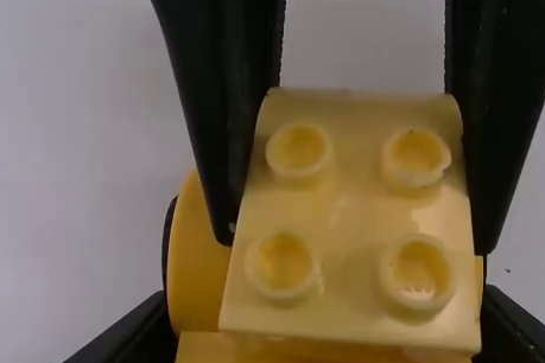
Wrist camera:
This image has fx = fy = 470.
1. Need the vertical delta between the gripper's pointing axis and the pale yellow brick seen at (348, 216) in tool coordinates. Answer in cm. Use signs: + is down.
-3.5
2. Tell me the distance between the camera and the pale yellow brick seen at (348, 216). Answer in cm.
6.5
